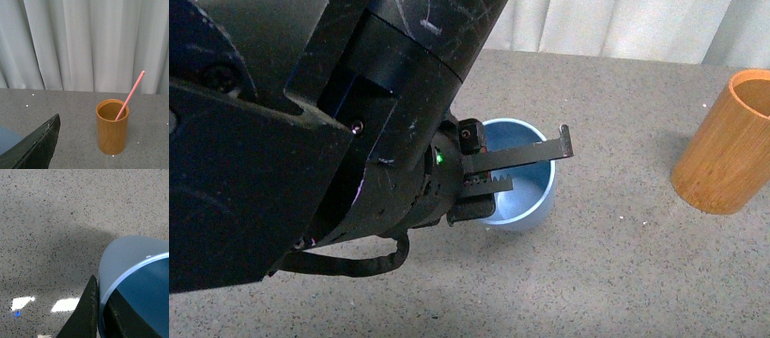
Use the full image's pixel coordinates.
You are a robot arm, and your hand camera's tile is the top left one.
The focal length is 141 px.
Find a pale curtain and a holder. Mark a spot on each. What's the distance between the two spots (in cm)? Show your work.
Pale curtain: pixel (97, 42), depth ~ 54.5 cm
Holder: pixel (112, 130), depth ~ 32.6 cm
Offset in the image plane ~ 27.8 cm
Depth offset = 54.5 - 32.6 = 21.9 cm
Total distance = sqrt(offset in the image plane**2 + depth offset**2) = sqrt(27.8**2 + 21.9**2) = 35.4 cm
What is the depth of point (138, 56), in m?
0.58
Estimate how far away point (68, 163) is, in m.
0.36
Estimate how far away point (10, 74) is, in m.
0.64
